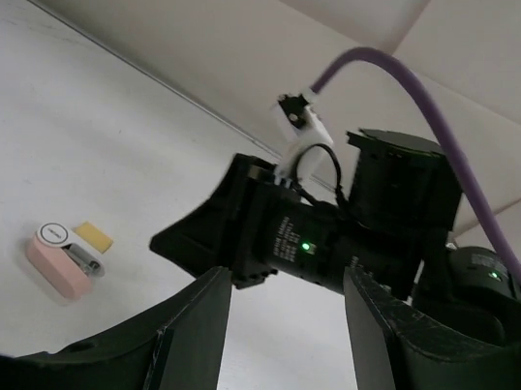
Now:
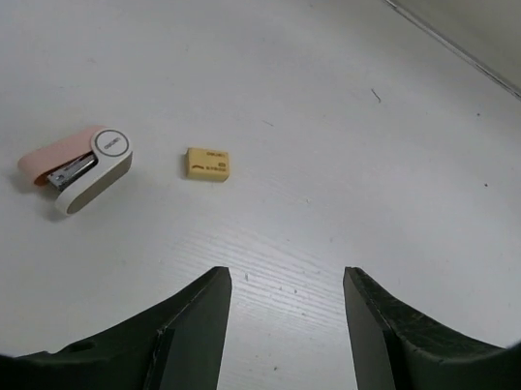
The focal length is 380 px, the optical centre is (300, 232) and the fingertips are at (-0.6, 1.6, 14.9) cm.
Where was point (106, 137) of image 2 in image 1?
[49, 229]
